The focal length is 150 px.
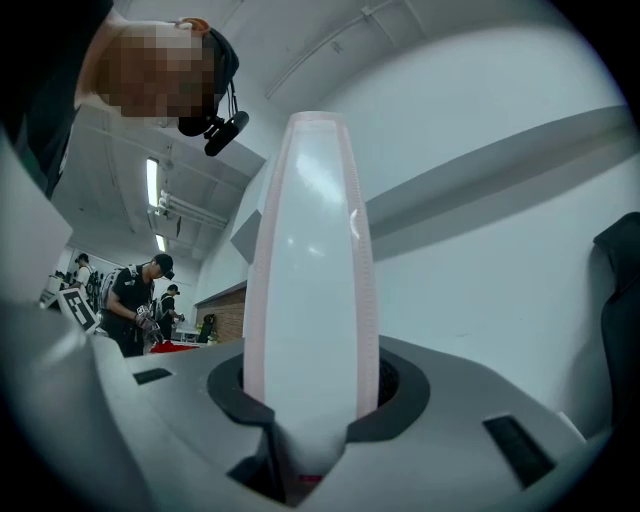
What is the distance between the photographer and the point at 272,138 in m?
1.10

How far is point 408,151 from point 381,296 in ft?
1.64

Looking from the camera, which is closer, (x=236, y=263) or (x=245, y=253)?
(x=245, y=253)

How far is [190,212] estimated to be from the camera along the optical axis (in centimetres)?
220.2

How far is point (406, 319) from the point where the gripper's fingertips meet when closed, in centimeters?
44.8

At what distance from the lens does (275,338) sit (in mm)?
54

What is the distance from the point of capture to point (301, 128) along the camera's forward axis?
9.6cm

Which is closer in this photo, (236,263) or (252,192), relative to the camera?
(252,192)

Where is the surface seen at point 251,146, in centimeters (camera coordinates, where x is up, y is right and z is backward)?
(76.8, -48.4, -89.3)

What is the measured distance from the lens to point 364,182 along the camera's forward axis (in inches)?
19.45

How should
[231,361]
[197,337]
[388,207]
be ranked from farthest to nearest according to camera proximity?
[197,337], [388,207], [231,361]

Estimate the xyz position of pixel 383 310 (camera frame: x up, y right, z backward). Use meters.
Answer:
(-0.194, 0.220, -0.478)

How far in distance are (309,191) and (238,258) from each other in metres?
1.57

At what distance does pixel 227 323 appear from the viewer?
158.6cm

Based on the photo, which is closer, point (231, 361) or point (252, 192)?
point (231, 361)

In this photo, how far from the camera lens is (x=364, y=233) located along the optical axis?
7.0 centimetres

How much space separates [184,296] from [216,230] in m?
2.98

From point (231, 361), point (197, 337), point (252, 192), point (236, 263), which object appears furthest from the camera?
point (197, 337)

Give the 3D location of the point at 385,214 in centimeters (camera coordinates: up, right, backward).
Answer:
(14.7, 24.6, -52.7)

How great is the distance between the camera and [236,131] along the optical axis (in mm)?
194

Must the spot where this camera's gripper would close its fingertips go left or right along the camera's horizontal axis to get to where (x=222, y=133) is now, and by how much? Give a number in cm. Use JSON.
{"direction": "left", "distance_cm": 15.9}

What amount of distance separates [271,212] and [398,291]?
50.7cm

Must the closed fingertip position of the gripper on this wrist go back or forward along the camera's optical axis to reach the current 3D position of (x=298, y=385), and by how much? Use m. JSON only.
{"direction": "back", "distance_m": 0.059}

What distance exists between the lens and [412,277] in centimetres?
44.4

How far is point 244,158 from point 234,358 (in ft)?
4.10

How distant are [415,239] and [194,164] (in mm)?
2826

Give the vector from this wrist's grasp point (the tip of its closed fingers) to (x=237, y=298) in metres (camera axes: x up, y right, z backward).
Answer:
(-0.441, -0.899, -1.412)
